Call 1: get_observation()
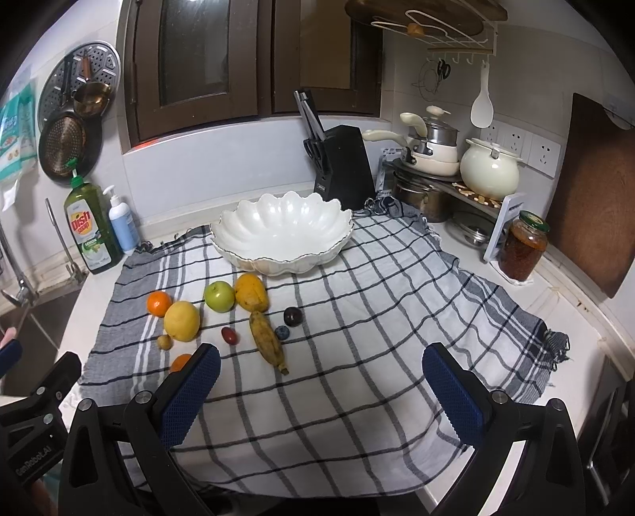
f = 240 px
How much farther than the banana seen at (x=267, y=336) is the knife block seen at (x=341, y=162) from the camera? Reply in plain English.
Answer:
In this image, the knife block seen at (x=341, y=162) is behind the banana seen at (x=267, y=336) by roughly 24.5 cm.
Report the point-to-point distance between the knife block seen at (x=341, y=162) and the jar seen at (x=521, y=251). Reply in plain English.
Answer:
The distance of the knife block seen at (x=341, y=162) from the jar seen at (x=521, y=251) is about 46.5 cm.
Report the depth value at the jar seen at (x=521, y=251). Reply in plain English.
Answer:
The distance from the camera to the jar seen at (x=521, y=251) is 39.0 cm.
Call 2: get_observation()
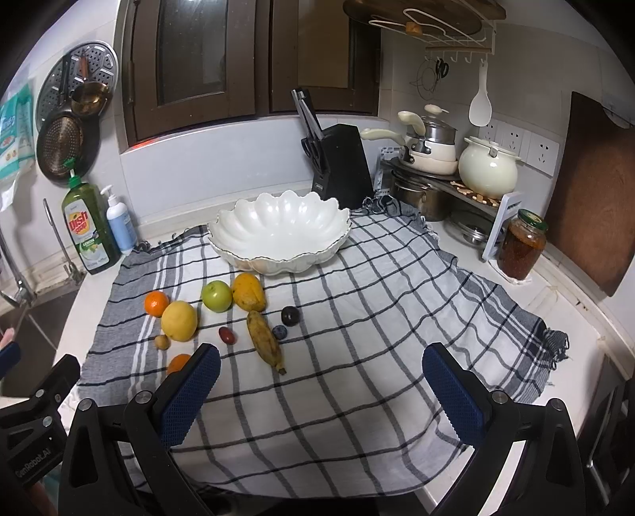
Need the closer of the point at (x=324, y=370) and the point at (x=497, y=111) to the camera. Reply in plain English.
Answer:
Of the point at (x=497, y=111) and the point at (x=324, y=370), the one nearer the lens is the point at (x=324, y=370).
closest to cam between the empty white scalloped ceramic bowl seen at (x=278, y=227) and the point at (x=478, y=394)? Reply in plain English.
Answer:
Measured from the camera, the closer of the empty white scalloped ceramic bowl seen at (x=278, y=227) and the point at (x=478, y=394) is the point at (x=478, y=394).
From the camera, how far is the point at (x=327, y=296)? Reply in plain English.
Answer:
From the viewpoint of this photo, the point at (x=327, y=296) is 39.5 cm away.
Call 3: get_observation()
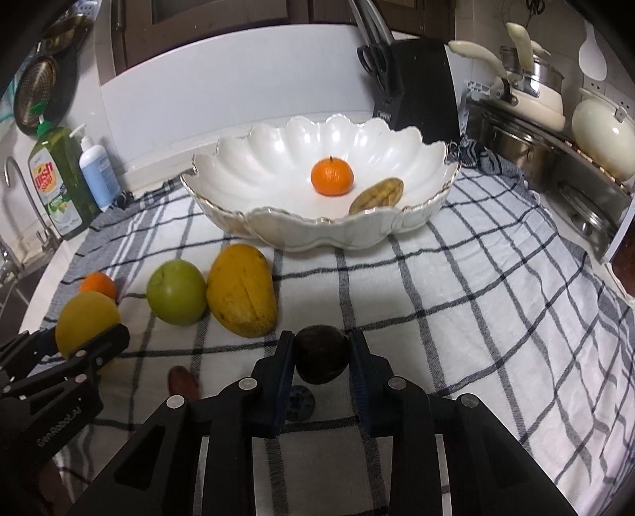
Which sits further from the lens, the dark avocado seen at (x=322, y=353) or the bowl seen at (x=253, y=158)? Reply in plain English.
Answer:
From the camera's viewpoint, the farther of the bowl seen at (x=253, y=158) and the dark avocado seen at (x=322, y=353) is the bowl.
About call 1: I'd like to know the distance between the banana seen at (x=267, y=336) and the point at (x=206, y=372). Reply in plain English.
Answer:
The banana seen at (x=267, y=336) and the point at (x=206, y=372) are 21.8 cm apart.
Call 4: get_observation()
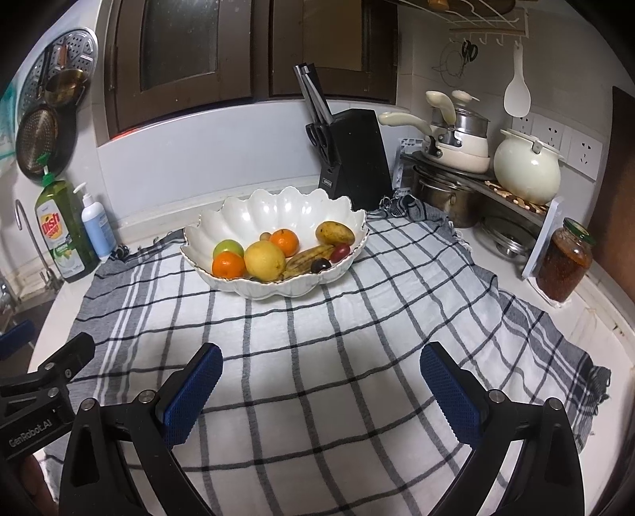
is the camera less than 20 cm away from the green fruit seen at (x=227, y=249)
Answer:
no
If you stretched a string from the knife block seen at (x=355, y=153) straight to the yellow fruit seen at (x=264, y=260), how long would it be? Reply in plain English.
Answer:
Taking depth into account, the knife block seen at (x=355, y=153) and the yellow fruit seen at (x=264, y=260) are 29.0 cm apart.
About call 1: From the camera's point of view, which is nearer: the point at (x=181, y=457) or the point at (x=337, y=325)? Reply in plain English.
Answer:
Checking the point at (x=181, y=457) against the point at (x=337, y=325), the one with less depth is the point at (x=181, y=457).
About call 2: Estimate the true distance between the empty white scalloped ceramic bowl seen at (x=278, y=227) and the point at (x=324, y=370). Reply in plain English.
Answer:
The vector from the empty white scalloped ceramic bowl seen at (x=278, y=227) to the point at (x=324, y=370) has a length of 37.0 cm.
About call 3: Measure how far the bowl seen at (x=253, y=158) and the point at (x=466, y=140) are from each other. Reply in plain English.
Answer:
The distance from the bowl seen at (x=253, y=158) to the point at (x=466, y=140) is 38.4 cm.
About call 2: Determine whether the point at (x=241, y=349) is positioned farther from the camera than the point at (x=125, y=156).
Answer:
no
